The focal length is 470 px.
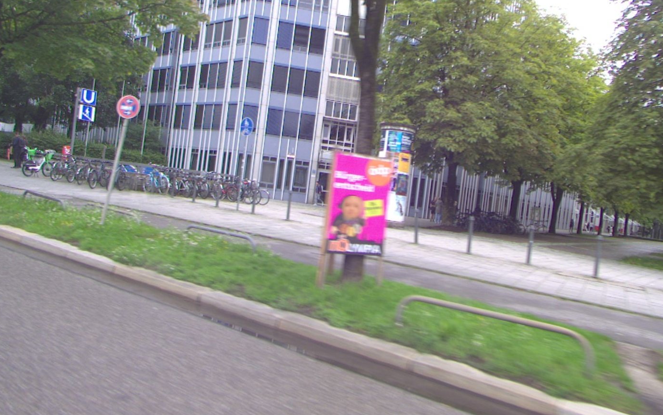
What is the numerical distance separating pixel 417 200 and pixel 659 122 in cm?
2058

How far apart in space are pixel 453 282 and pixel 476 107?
44.3 ft

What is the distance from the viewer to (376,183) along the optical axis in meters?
6.08

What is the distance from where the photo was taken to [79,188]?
20.0 metres

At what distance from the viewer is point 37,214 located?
417 inches

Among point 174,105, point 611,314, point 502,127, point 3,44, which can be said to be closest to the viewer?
point 611,314

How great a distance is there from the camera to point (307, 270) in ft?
24.0

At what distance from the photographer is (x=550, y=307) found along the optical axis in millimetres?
6878

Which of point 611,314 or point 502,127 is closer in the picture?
point 611,314

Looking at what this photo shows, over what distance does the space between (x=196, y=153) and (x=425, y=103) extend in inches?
934

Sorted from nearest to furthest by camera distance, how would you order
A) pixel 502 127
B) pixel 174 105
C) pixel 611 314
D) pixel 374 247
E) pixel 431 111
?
pixel 374 247 → pixel 611 314 → pixel 431 111 → pixel 502 127 → pixel 174 105

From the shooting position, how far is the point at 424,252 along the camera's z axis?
1126cm

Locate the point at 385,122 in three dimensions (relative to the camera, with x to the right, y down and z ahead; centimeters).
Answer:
(225, -339, 1947)

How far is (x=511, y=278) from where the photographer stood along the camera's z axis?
8.78 m

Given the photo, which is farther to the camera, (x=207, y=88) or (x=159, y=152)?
(x=159, y=152)

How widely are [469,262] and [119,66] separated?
10.1 meters

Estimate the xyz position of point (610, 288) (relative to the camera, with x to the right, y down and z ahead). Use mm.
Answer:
(5549, 1548, 9062)

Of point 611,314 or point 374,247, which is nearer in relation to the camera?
point 374,247

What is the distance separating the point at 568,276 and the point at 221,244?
23.7 feet

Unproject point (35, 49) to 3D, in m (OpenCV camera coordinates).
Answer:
(-8.10, -4.20, 13.50)

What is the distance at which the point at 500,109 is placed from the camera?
2065cm

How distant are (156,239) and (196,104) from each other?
32.8 meters

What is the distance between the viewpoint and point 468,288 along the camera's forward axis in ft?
25.1
